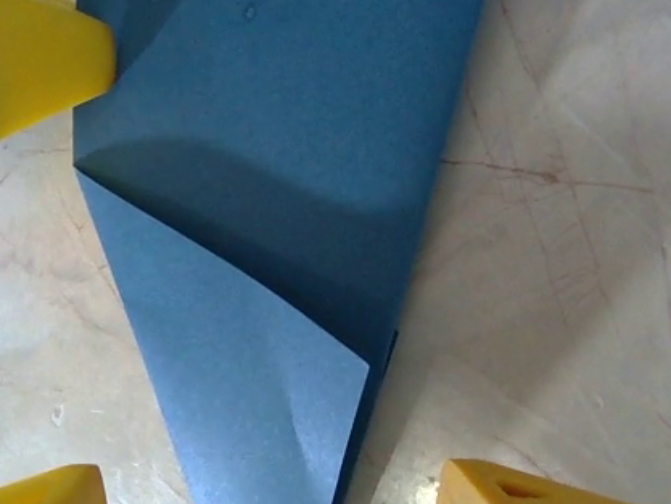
From the viewpoint of this photo, the surface at x=620, y=256 is 10 centimetres away.
Ranking the surface at x=321, y=430 and the surface at x=163, y=248 by depth, the farther comes out as the surface at x=163, y=248.
The 3D distance between the surface at x=321, y=430 and the surface at x=620, y=256 comes to 6 centimetres.
When the surface at x=235, y=435 and the surface at x=74, y=232 are compared by distance to the camera, the closer is the surface at x=235, y=435.
The straight-line distance between the surface at x=129, y=269 and the surface at x=74, y=232 is 3 centimetres.
Of the surface at x=44, y=242 and the surface at x=129, y=269, the one nearer the lens is the surface at x=129, y=269.
The distance separating the surface at x=44, y=242 and the surface at x=163, y=248 is roughly 6 centimetres.
